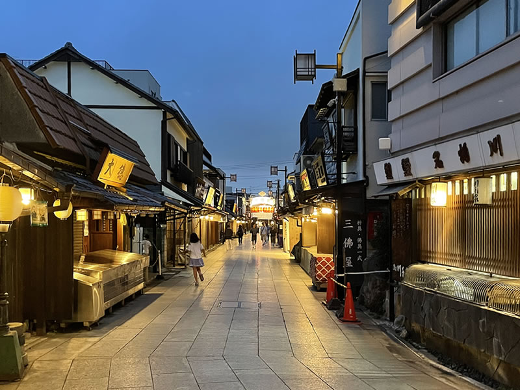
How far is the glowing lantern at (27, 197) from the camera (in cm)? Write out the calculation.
Endpoints: (26, 187), (26, 205)
Actual size ≈ 31.8 cm
Size in pixels = 205 − 187 = 18 px
Focal length ≈ 500 px
Depth = focal length × actual size / size in pixels = 500 × 31.8 / 18 = 883.3 cm
